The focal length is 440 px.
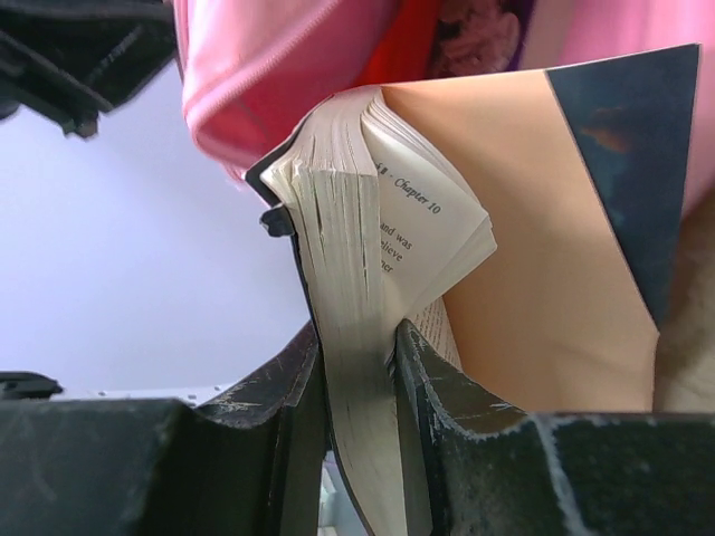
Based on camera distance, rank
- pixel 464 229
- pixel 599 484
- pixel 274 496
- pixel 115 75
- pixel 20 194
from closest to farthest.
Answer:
pixel 599 484
pixel 274 496
pixel 464 229
pixel 115 75
pixel 20 194

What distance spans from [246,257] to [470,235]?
635 millimetres

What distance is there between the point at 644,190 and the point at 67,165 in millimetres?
709

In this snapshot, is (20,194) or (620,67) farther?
(20,194)

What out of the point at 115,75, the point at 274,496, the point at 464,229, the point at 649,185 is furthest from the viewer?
the point at 115,75

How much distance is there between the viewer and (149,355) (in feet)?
2.369

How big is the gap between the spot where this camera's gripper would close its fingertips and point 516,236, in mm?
74

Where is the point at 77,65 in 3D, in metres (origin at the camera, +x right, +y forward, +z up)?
(-0.159, 0.240, 0.116)

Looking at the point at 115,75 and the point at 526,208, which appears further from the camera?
the point at 115,75

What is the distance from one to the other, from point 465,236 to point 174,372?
72.1 centimetres

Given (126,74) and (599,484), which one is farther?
(126,74)

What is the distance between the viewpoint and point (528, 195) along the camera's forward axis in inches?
6.67

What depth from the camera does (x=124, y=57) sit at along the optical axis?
248 millimetres

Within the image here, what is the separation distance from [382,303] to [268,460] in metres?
0.076

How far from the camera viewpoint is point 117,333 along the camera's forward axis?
697mm

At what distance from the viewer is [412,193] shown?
5.53 inches

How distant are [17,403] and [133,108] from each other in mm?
714

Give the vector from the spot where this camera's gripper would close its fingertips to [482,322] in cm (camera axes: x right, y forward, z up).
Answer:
(5.0, 3.4, -0.2)

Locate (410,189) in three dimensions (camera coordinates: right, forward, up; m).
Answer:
(0.014, 0.141, 0.027)

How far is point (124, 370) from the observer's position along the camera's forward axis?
2.343 feet

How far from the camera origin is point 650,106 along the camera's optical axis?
15.9 cm

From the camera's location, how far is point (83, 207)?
0.638m

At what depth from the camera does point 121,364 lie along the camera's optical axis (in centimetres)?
71.1

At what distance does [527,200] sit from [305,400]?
125mm

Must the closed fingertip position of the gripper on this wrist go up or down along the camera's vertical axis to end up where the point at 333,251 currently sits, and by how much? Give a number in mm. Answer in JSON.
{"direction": "up", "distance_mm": 24}

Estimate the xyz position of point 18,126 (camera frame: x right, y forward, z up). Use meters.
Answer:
(-0.472, 0.589, 0.201)

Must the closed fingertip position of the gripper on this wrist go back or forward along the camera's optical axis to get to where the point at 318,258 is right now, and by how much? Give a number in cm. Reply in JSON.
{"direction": "back", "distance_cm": 3.1}
